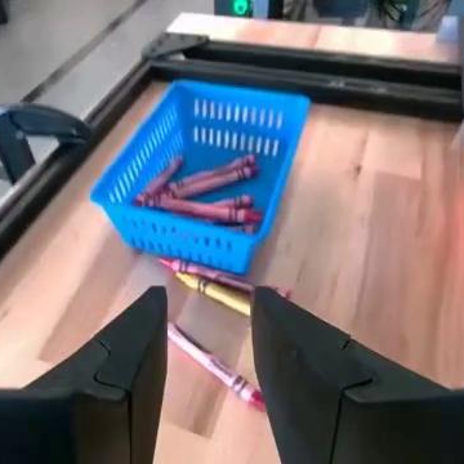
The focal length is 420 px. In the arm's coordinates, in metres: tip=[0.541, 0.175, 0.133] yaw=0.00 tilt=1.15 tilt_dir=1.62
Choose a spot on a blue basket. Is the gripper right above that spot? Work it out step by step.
Blue basket: at (148, 212)
Where the gripper would land: below the picture
Offset right in the picture: about -0.034 m
Offset up in the picture: about 0.123 m
Picture right, in the arm's axes = (cos(yaw), sin(yaw)) = (cos(0.00), sin(0.00)) = (1.000, 0.000)
Picture up, in the arm's axes = (-sin(yaw), cos(yaw)) = (0.000, 1.000)
Move = offset right * picture right + offset up * picture up = -0.034 * (1.000, 0.000) + 0.123 * (0.000, 1.000) = (-0.034, 0.123) m
Goal = tip + move = (0.541, 0.175) + (-0.034, 0.123) = (0.507, 0.298) m
Length of the move = sqrt((-0.034)^2 + 0.123^2) = 0.128 m
Lined up (within 0.02 m)? 0.128 >= 0.02, so no
